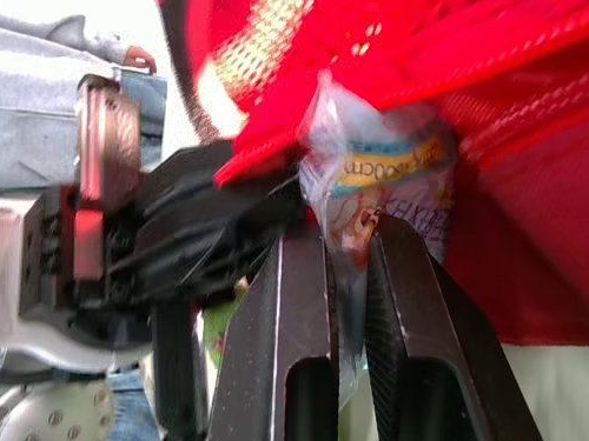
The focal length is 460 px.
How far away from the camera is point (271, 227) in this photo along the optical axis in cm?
9.6

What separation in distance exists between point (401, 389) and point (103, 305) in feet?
0.32

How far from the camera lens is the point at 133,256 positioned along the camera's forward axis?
4.67 inches

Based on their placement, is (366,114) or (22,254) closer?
(366,114)

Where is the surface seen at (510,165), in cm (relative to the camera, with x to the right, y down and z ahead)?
(3.6, -0.9, 7.7)

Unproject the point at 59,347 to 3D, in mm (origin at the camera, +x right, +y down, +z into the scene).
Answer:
(-74, 40, 145)

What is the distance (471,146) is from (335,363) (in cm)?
4.8

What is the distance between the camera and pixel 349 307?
0.265 feet

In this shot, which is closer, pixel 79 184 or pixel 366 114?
pixel 366 114

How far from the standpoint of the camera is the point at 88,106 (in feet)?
0.46

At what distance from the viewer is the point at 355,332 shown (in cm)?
8.2

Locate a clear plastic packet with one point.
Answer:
(377, 182)

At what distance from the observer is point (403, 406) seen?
6.4 cm

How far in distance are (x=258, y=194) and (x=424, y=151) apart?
3.2 cm

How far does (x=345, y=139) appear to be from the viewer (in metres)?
0.08

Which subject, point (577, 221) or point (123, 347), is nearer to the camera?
point (577, 221)

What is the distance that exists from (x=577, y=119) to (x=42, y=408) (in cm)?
22.1

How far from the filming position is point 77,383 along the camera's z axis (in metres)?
0.20
